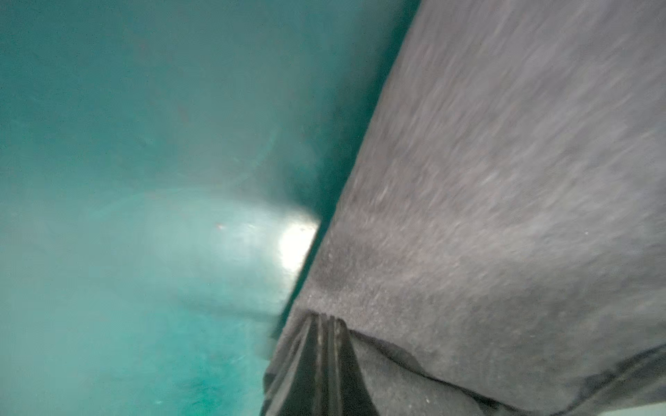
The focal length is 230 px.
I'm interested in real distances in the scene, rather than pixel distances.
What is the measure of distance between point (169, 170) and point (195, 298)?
0.234 feet

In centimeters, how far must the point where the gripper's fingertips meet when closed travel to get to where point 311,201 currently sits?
5.5

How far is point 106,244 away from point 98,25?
95mm

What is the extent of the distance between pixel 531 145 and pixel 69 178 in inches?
7.49

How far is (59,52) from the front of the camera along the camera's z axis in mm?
90

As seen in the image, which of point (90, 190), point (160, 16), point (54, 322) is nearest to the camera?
point (160, 16)

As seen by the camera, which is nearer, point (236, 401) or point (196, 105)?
point (196, 105)

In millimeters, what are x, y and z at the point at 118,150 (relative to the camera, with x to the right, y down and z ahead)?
(-95, -23, 104)

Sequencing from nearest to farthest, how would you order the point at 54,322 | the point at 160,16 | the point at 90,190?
the point at 160,16 → the point at 90,190 → the point at 54,322

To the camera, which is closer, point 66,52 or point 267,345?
point 66,52

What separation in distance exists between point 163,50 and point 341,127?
7.4 centimetres

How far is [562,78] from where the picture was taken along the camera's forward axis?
0.067 metres

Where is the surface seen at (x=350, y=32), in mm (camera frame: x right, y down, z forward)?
(7, -60, 87)

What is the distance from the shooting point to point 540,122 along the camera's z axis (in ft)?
0.239

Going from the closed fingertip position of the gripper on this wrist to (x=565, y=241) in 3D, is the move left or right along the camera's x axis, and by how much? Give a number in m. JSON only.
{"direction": "right", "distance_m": 0.092}

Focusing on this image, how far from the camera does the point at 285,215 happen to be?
11.5 cm

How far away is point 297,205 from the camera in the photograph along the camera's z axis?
11.3 centimetres

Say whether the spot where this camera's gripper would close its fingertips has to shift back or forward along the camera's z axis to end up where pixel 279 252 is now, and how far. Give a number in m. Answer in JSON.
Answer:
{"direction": "forward", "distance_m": 0.028}

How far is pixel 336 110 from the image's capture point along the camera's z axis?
0.319 feet

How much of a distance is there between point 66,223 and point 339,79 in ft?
0.492

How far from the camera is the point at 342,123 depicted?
9.9cm

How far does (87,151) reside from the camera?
104mm

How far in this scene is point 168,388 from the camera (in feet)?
0.543

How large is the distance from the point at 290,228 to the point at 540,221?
4.10 inches

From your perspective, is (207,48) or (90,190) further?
(90,190)

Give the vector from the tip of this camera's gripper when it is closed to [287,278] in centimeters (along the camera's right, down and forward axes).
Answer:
(-2.4, -1.2, 3.4)

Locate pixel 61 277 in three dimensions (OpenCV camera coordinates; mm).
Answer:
(-150, 38, 129)
